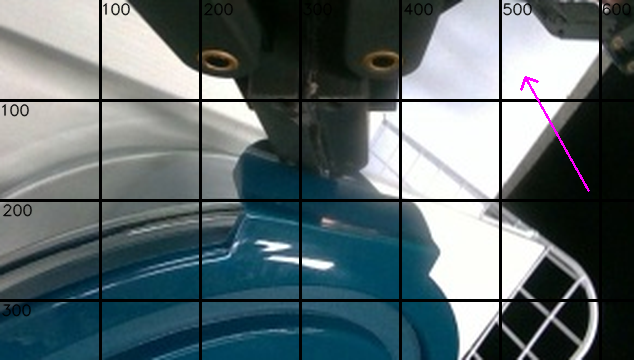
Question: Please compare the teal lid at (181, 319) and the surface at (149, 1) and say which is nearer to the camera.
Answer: the surface at (149, 1)

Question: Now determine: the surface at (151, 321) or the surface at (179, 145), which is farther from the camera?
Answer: the surface at (179, 145)

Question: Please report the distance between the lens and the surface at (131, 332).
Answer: 3.8 inches

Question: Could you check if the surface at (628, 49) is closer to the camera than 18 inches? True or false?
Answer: true

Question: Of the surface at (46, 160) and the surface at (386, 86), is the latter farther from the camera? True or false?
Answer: false

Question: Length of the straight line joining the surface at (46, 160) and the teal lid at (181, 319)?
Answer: 10.1 inches

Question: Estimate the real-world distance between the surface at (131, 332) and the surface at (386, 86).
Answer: 2.7 inches

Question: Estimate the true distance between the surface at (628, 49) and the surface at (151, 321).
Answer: 9.8 inches

